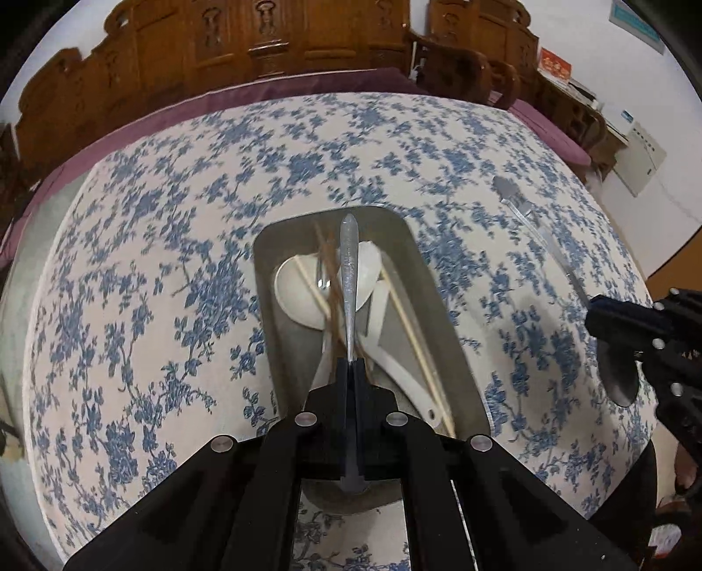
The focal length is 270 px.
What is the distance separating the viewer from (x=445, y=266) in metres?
0.256

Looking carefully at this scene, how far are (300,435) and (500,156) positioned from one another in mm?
507

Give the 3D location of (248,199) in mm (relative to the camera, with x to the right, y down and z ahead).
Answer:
(-118, -115, 282)

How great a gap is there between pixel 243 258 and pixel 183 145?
0.308 meters

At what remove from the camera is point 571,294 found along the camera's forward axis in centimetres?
25.4

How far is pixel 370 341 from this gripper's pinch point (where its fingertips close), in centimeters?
6.4

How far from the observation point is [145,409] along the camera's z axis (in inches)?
6.77

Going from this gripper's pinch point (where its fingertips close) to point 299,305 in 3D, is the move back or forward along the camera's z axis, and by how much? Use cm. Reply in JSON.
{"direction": "forward", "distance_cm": 7.0}

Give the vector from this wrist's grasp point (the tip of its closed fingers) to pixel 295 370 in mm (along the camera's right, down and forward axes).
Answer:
(-42, 20, 69)

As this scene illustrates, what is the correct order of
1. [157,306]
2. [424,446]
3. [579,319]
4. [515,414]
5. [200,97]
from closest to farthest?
[424,446] < [515,414] < [157,306] < [579,319] < [200,97]

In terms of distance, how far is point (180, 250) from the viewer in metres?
0.245

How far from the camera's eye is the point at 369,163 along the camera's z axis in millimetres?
323

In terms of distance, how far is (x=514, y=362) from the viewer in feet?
0.703

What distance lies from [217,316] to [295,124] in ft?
1.109

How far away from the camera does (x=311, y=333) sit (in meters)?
0.213

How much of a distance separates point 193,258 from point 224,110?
1.257 feet

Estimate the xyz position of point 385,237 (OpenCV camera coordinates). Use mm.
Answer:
(30, -54, 234)

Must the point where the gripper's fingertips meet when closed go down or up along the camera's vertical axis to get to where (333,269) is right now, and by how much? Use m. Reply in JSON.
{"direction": "up", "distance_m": 0.057}

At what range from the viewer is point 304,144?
338 millimetres

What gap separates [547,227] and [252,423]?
428 mm

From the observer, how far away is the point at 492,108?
50.7 cm

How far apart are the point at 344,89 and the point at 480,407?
940mm

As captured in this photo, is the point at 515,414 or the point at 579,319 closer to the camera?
the point at 515,414

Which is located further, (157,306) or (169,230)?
(169,230)

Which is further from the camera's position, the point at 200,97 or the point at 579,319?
the point at 200,97

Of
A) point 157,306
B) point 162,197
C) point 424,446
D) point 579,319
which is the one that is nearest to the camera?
point 424,446

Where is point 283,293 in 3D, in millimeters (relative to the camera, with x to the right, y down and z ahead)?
(-50, -4, 199)
